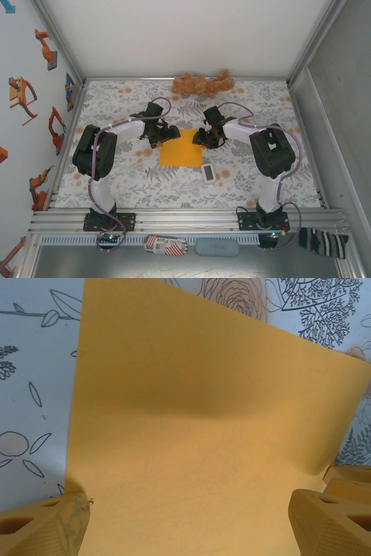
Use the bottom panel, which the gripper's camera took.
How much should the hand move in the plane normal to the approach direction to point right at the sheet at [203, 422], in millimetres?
Right by 7 mm, up by 22 mm
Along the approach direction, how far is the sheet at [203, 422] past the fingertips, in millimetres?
28 mm
